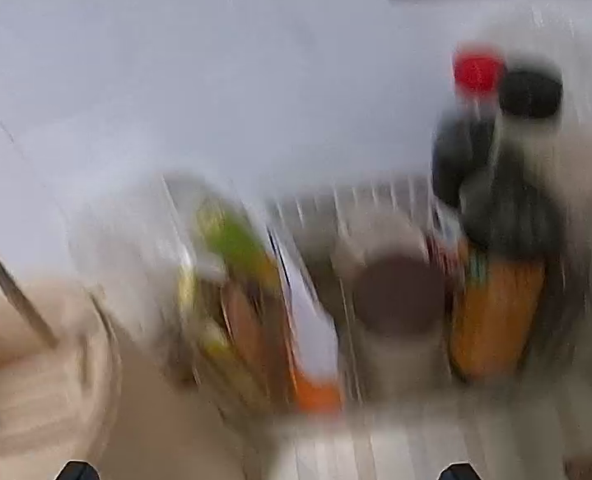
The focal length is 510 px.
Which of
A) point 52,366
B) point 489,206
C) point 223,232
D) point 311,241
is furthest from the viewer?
point 311,241

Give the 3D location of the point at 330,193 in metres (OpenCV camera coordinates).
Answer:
(0.027, -0.037, 0.400)

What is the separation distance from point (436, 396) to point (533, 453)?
0.089 meters

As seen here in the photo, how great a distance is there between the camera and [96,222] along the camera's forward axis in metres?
0.333

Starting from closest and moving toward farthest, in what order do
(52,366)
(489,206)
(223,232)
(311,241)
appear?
(52,366), (489,206), (223,232), (311,241)

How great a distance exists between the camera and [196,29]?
0.292 m

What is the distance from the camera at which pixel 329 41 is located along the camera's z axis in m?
0.310

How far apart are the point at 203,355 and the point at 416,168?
0.215 meters

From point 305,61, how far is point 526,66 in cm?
14.4

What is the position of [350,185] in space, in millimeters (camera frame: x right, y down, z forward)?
(42, -43, 397)

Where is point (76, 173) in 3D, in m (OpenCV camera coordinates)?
(-0.162, -0.055, 0.354)

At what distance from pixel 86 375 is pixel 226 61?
8.29 inches

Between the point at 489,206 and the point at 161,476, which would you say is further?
the point at 489,206

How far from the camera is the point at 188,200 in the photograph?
1.071 ft

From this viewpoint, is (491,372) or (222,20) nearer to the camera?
(222,20)

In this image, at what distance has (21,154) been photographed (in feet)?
1.094

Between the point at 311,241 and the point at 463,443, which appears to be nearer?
the point at 463,443

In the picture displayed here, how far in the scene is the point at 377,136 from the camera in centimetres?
36.7

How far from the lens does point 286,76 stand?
0.325 meters

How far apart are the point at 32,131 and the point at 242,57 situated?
0.505ft

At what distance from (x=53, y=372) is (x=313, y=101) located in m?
0.238

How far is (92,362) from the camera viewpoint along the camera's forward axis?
0.671 feet

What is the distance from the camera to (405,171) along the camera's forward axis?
392 millimetres
